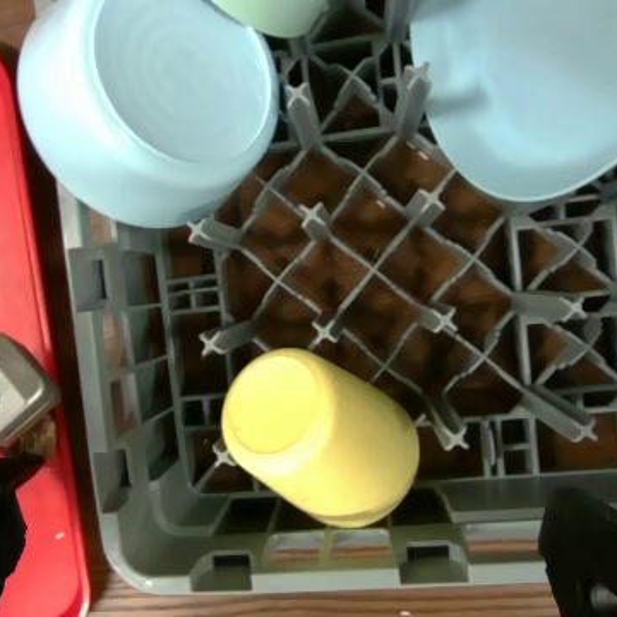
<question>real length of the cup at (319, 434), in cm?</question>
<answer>9.7cm</answer>
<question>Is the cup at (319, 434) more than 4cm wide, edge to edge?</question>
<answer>Yes</answer>
